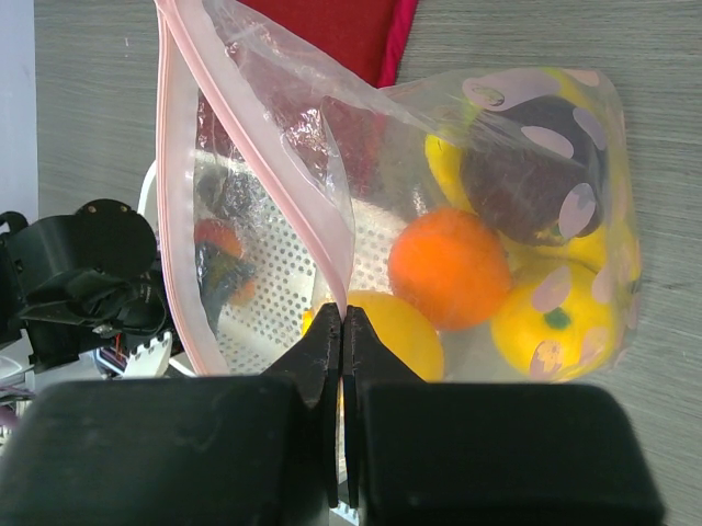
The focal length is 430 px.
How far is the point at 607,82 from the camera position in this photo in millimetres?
311

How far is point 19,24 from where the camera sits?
0.698 m

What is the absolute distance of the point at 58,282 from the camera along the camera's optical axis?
0.855ft

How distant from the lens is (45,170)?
0.725 m

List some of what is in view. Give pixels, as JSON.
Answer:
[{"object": "dark plum", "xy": [530, 170]}]

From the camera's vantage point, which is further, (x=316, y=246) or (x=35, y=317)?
(x=35, y=317)

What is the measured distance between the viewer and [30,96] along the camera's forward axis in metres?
0.716

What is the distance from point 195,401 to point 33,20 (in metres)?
0.904

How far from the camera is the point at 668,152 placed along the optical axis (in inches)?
11.89

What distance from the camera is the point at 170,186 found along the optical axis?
0.617ft

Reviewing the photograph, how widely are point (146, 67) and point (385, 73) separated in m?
0.363

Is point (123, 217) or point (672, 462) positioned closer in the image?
point (123, 217)

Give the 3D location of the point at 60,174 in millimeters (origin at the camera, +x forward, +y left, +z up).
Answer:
(701, 481, 145)

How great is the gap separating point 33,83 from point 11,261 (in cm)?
61.1

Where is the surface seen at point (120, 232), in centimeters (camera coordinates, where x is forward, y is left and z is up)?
(27.4, 14.9, 1.9)

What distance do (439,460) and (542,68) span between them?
363mm

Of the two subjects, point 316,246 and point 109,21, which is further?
point 109,21

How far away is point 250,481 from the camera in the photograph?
0.104 ft
